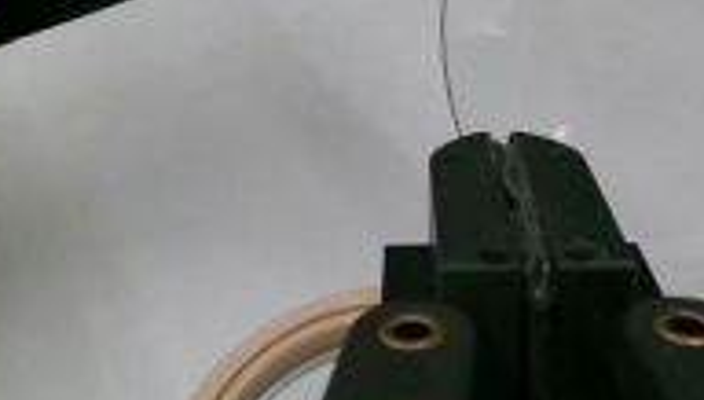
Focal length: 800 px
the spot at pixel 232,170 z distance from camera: 0.36 meters
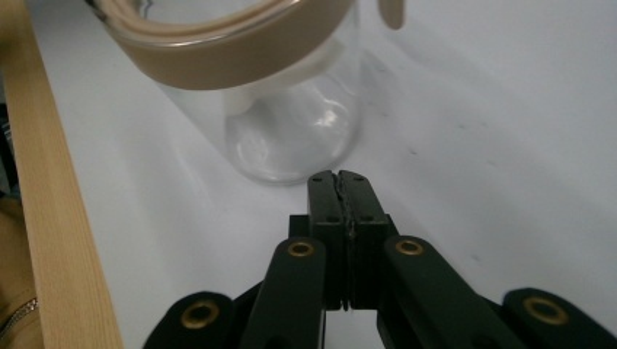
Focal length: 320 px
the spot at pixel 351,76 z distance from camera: 0.18 meters
